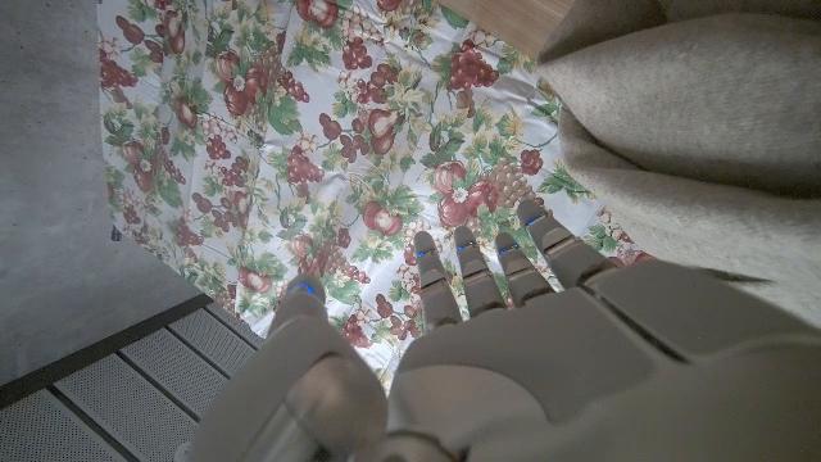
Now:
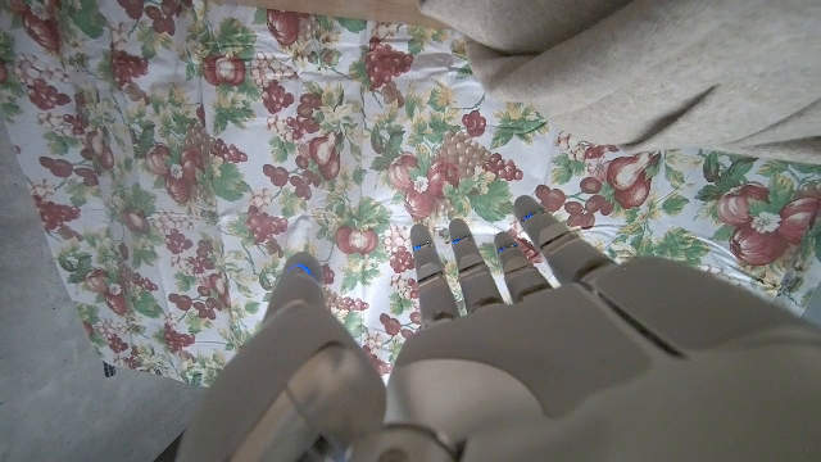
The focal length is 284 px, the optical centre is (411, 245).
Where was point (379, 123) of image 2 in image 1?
[443, 123]
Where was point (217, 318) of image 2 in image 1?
[229, 233]
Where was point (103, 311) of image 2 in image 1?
[128, 180]
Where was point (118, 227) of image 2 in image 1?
[167, 111]
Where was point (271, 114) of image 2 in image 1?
[345, 69]
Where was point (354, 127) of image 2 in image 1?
[419, 116]
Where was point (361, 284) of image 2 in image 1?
[371, 260]
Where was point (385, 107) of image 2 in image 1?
[455, 110]
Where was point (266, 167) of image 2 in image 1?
[323, 116]
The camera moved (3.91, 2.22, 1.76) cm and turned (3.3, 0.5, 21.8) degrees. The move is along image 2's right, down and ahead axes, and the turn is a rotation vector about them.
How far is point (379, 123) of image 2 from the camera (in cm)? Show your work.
In image 1: (443, 123)
Lens distortion: small, but non-square pixels can throw off triangulation
Depth by eye ≈ 54.4 cm
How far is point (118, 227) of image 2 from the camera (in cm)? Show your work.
In image 1: (167, 111)
Lens distortion: small, but non-square pixels can throw off triangulation
Depth by eye ≈ 68.5 cm
